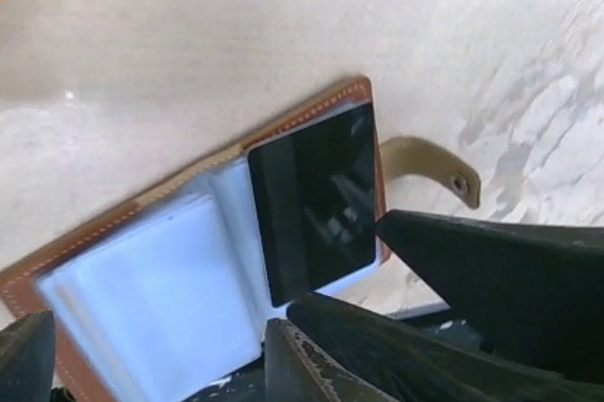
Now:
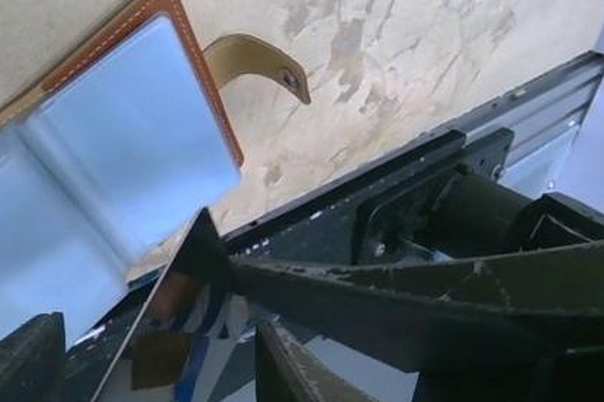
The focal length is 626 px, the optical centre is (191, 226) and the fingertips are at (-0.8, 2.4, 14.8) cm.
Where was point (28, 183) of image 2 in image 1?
[208, 227]
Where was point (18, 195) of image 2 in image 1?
[197, 235]
